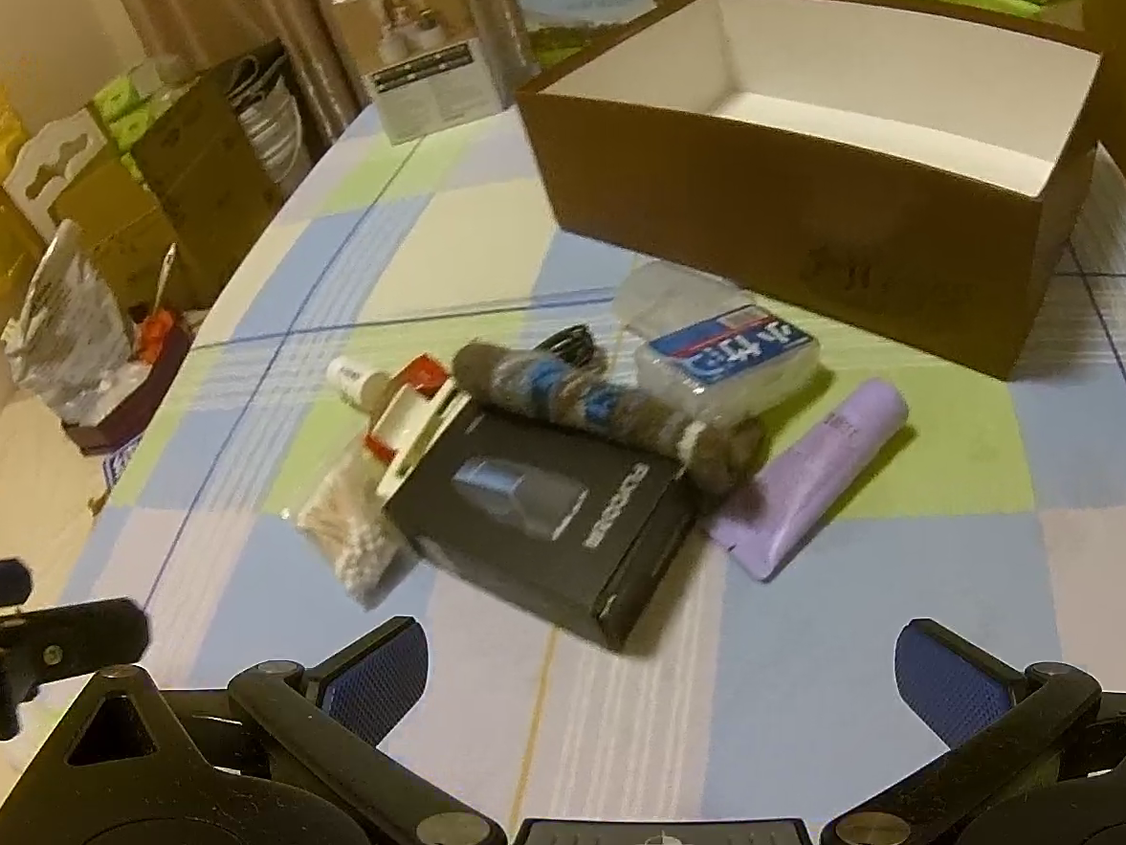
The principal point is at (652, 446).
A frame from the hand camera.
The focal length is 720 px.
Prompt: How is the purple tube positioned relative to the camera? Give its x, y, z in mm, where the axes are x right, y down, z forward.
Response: [47, 29, 319]

